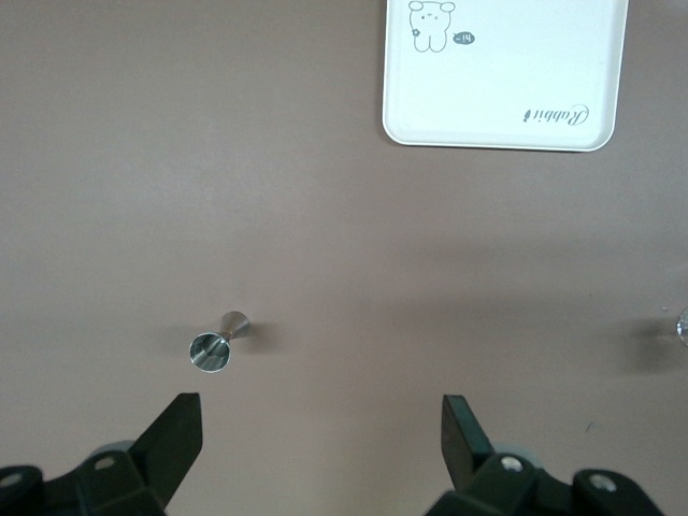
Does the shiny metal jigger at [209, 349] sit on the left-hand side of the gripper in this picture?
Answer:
Yes
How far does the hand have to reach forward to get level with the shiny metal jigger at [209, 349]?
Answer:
About 0.325 meters
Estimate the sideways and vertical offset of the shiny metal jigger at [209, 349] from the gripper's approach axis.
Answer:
Left by 0.155 meters, then down by 0.071 meters
